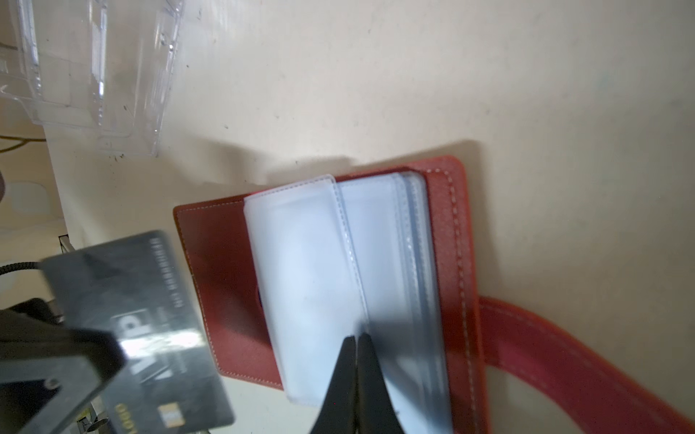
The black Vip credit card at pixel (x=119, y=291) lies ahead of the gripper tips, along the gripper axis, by 1.6 centimeters.
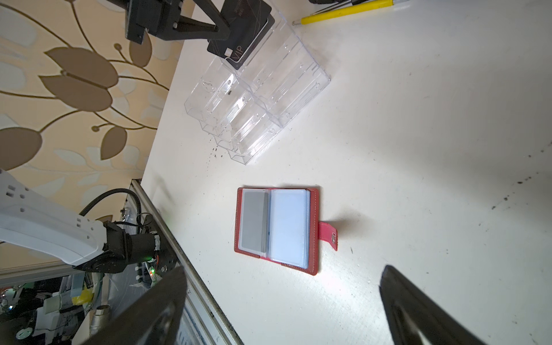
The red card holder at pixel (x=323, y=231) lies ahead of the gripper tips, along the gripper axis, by 12.4 centimeters.
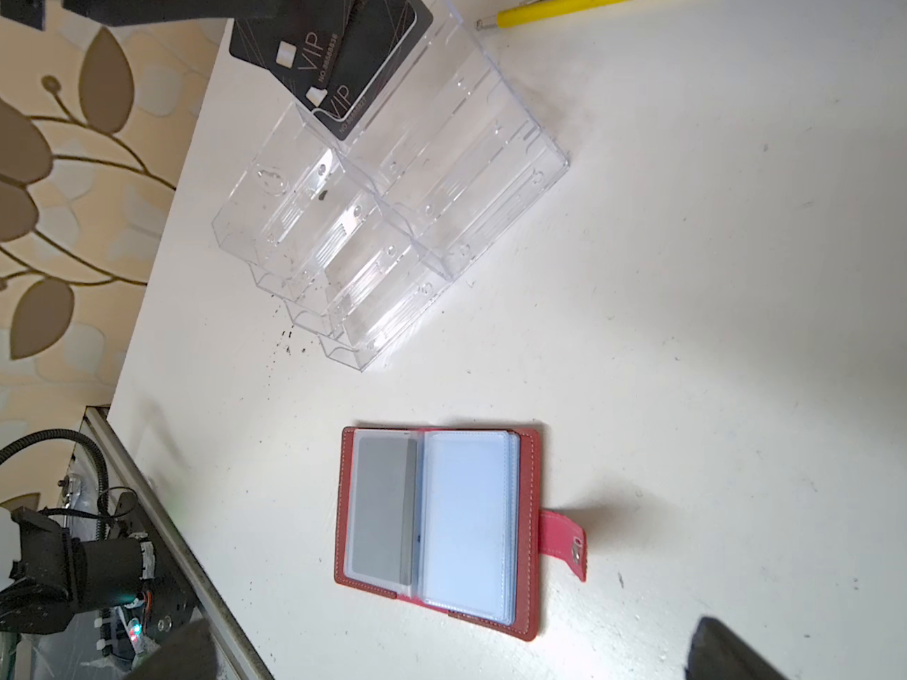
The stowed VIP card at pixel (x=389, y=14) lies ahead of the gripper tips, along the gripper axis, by 23.4 centimeters.
